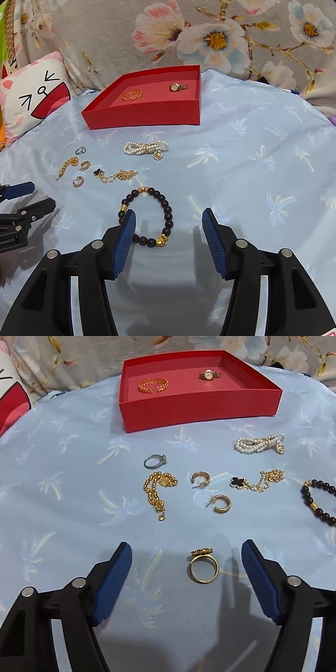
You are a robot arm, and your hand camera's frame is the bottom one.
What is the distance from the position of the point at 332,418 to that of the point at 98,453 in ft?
1.483

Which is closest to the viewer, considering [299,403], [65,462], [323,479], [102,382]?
[323,479]

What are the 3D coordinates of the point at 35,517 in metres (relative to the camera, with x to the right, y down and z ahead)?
(-0.139, 0.016, 0.168)

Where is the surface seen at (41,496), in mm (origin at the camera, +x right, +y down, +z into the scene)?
(-145, -6, 187)

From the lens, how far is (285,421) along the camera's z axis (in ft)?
0.816

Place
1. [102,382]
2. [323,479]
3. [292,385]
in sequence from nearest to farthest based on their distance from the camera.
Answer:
[323,479], [292,385], [102,382]

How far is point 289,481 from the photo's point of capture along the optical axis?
6.78 inches

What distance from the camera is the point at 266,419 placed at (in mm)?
254

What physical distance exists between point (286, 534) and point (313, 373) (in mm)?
639

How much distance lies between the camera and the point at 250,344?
0.360 metres

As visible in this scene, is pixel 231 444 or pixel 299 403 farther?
pixel 299 403

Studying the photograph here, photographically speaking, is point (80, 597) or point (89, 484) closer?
point (80, 597)

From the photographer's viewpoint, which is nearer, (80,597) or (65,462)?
(80,597)

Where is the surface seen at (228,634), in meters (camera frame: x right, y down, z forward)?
(0.035, 0.082, 0.096)

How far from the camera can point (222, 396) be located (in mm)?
222

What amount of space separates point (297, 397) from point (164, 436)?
0.315 m

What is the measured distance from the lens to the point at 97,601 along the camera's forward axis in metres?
0.067

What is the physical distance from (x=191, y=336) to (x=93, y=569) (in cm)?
54.0

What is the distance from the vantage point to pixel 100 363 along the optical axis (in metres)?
0.399

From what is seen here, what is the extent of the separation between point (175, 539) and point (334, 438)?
31.3 cm

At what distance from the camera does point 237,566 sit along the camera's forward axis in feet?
0.412

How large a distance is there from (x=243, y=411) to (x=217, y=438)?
3.06 inches

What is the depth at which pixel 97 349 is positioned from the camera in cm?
36.0
